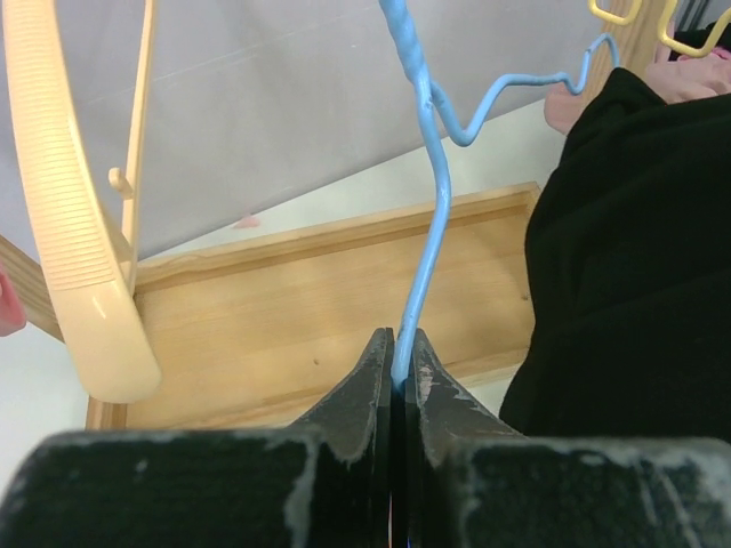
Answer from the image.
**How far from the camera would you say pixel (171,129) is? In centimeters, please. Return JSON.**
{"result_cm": 58.8}

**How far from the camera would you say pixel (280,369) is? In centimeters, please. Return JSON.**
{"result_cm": 59.6}

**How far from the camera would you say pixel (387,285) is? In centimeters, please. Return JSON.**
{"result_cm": 63.7}

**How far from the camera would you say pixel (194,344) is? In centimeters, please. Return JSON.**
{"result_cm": 62.8}

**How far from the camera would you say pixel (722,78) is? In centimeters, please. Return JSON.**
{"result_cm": 49.2}

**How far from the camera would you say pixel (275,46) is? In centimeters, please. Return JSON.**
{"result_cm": 56.0}

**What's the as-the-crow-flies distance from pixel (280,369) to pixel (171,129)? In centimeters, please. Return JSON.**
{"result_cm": 30.5}

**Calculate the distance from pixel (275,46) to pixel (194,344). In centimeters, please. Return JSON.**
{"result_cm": 36.5}

